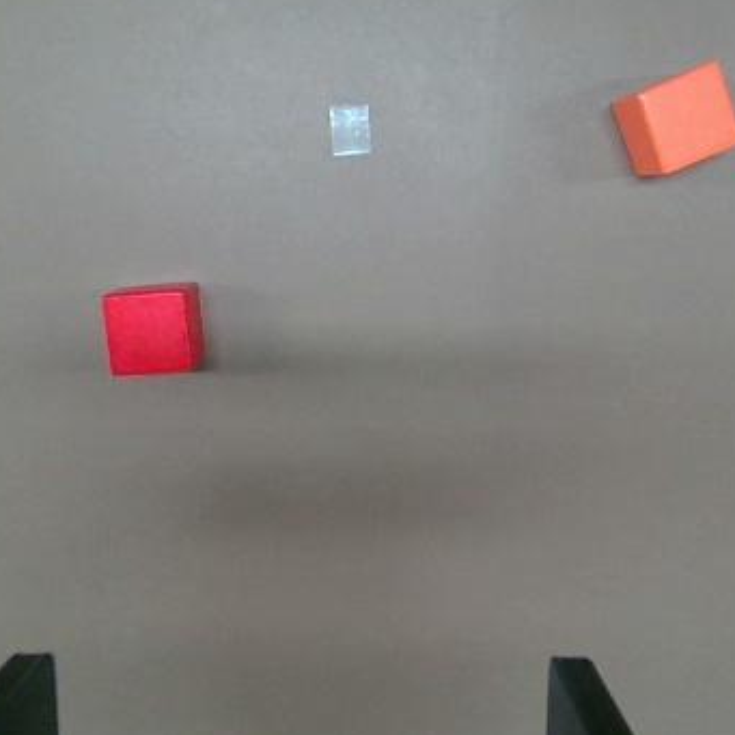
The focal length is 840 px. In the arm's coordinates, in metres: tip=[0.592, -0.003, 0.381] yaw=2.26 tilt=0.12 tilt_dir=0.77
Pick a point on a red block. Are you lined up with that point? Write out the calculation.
Red block: at (151, 324)
Where the gripper would land: (336, 332)
Gap right in the image ≈ -0.107 m
Gap up in the image ≈ 0.015 m
Image right, in the arm's axes = (cos(yaw), sin(yaw)) = (cos(2.26), sin(2.26)) = (-0.636, 0.772)
Image up, in the arm's axes = (-sin(yaw), cos(yaw)) = (-0.772, -0.636)
Move = gap right × image right + gap up × image up = -0.107 × (-0.636, 0.772) + 0.015 × (-0.772, -0.636) = (0.056, -0.092) m
New position = tip + move = (0.592, -0.003) + (0.056, -0.092) = (0.648, -0.095) m
Distance to move = √(0.056² + (-0.092)²) = 0.108 m
Lined up (within 0.02 m)? 0.108 ≥ 0.02, so no
